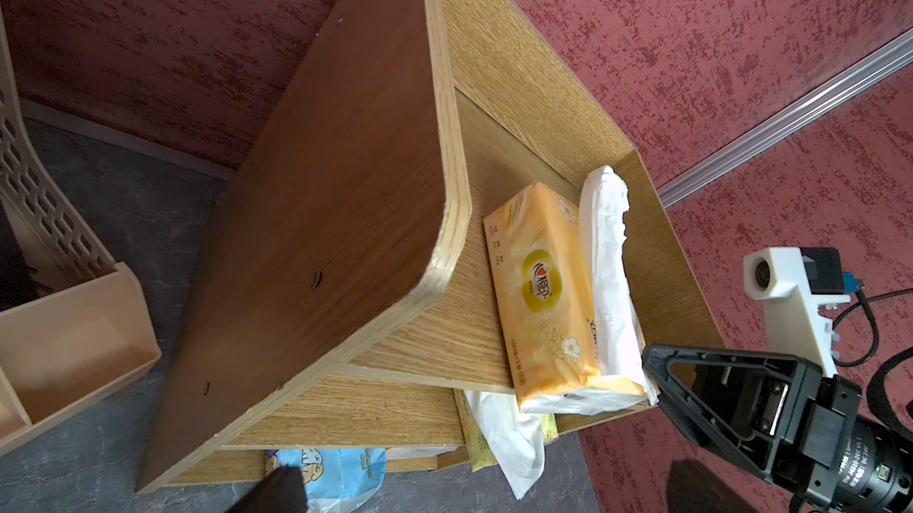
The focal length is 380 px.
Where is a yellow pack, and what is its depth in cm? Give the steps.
Location: (535, 249)
Endpoints: (511, 201), (578, 390)
Size in the image = √((578 - 511)² + (390 - 201)²) = 201 px
True size ≈ 12.2 cm
Depth = focal length · true size / size in the image = 380 · 12.2 / 201 = 23.1 cm
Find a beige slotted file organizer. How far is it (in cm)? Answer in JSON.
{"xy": [38, 360], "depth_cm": 29.7}
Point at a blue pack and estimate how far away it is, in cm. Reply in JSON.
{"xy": [341, 474], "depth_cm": 38.0}
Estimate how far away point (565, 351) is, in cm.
20.5
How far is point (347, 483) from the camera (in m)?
0.382
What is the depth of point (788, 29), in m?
0.549
